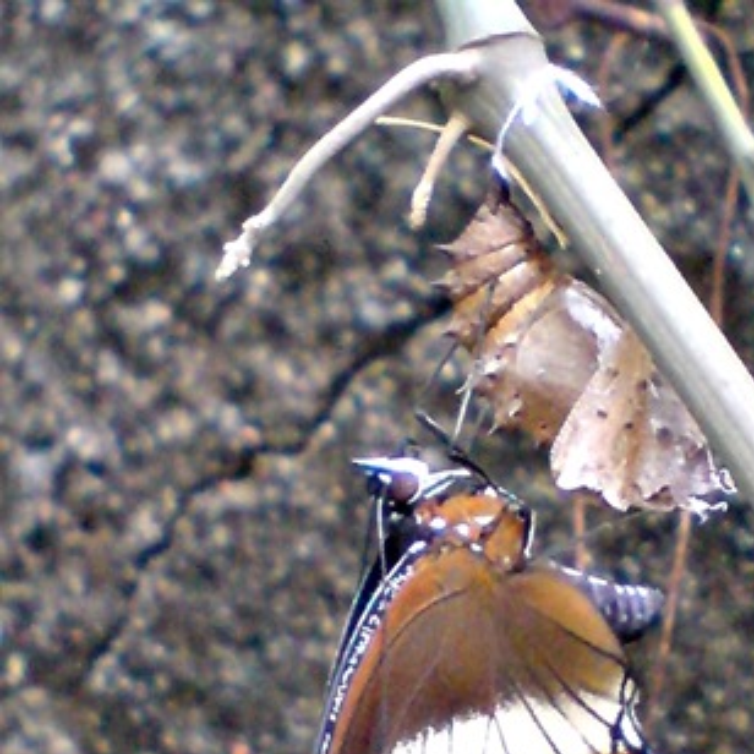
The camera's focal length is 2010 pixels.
the empty chrysalis shell depth estimate:
123 millimetres
the spot at pixel (292, 498) camera distance:
184 millimetres
depth order the spot at pixel (654, 429) vs the spot at pixel (197, 600) - farther:
the spot at pixel (197, 600)
3D dist the empty chrysalis shell seen at (574, 373) to the spot at pixel (654, 429):
7 millimetres
measured depth of the spot at pixel (304, 554):
185 millimetres
Euclidean distance the spot at pixel (304, 554) to the spot at pixel (197, 600):
12 millimetres
